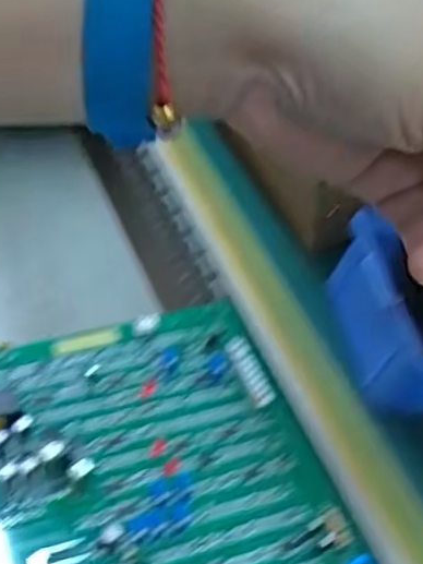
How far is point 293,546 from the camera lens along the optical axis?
30.9cm

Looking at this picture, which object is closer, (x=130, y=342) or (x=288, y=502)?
(x=288, y=502)

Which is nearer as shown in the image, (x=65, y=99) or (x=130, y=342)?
(x=65, y=99)

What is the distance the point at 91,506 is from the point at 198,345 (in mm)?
109

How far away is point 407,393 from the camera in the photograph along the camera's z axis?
34.0 cm

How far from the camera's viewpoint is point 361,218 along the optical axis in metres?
0.376

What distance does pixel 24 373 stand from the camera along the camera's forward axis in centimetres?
34.5

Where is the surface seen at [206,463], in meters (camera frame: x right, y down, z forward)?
(-0.002, 0.086, 0.328)

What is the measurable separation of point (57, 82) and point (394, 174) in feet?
0.360

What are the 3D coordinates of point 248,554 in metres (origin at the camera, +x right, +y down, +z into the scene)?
(0.016, 0.120, 0.303)

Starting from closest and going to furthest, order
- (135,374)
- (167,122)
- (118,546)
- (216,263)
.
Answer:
(167,122)
(118,546)
(135,374)
(216,263)

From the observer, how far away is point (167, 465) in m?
0.324

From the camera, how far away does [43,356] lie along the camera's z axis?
354 mm

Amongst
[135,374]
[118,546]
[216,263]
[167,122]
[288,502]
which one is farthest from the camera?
[216,263]

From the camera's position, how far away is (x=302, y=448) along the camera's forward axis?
1.133 ft

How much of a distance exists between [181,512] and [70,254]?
11.50 inches

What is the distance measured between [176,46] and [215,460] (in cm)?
20.0

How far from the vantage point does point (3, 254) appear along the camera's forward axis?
1.800 feet

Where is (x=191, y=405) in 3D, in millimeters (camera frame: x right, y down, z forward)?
(-10, 62, 351)

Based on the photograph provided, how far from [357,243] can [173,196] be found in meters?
0.129

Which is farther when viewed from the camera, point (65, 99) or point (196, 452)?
point (196, 452)

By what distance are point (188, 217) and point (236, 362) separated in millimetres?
113

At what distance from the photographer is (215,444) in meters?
0.338
